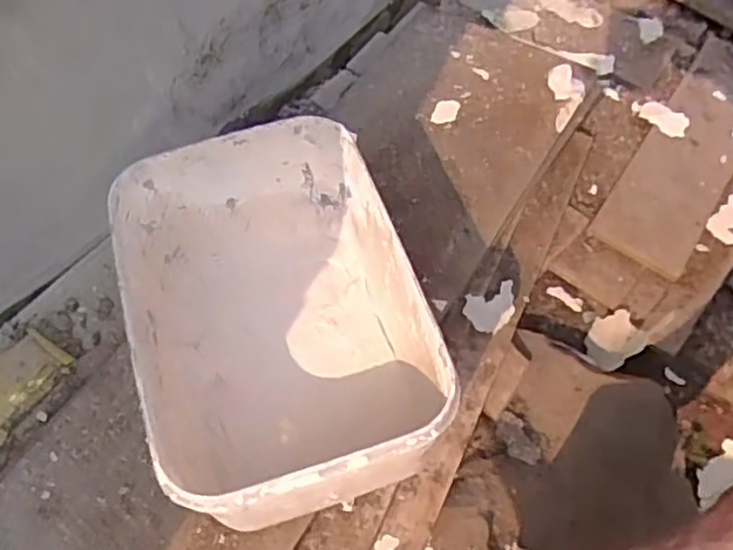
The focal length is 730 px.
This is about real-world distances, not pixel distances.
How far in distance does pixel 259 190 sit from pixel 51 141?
12.3cm

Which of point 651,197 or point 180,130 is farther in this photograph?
point 651,197

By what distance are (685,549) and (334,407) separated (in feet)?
0.61

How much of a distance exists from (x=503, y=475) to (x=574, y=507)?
0.147ft

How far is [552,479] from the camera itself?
446mm

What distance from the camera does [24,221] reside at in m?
0.44

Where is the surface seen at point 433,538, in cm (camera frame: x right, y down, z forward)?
(3.8, 14.9, 41.1)

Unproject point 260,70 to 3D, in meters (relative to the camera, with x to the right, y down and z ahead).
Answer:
(-0.080, -0.154, 0.550)

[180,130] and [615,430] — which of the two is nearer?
[615,430]

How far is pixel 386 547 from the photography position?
402mm

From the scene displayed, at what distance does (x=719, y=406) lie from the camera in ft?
1.75

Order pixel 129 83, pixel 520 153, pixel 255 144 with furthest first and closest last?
1. pixel 520 153
2. pixel 129 83
3. pixel 255 144

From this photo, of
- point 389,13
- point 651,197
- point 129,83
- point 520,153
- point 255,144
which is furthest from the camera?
point 389,13

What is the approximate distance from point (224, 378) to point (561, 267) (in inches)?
10.77

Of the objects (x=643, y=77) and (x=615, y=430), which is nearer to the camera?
(x=615, y=430)

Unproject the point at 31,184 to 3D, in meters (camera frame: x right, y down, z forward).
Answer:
(-0.197, -0.053, 0.426)

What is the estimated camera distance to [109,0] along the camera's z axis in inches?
15.81

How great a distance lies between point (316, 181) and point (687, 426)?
1.061 ft

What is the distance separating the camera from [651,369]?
540 millimetres

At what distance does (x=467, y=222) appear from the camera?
0.47 metres

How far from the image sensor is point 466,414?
17.46 inches

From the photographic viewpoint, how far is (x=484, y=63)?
0.55m

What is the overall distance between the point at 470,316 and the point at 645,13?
0.42m
